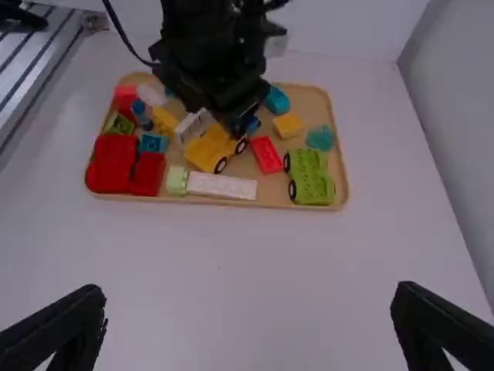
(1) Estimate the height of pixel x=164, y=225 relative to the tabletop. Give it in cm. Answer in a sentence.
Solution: Its height is 0.0 cm.
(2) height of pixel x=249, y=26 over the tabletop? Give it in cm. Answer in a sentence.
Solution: It's 20.8 cm up.
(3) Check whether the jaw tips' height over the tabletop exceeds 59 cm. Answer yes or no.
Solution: No.
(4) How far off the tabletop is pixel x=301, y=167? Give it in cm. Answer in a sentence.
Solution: Its height is 2.5 cm.
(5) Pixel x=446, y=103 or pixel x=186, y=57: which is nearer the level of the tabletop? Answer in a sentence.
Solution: It's pixel x=446, y=103.
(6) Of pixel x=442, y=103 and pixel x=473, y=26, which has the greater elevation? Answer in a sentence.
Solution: Pixel x=473, y=26 is higher.
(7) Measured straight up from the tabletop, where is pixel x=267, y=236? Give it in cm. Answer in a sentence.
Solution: Its height is 0.0 cm.
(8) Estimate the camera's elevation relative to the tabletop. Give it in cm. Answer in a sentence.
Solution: The camera is at 36.8 cm.
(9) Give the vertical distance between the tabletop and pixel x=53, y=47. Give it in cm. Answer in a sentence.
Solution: Its height is 3.1 cm.
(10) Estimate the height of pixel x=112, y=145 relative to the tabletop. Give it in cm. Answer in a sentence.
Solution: It's 2.8 cm up.
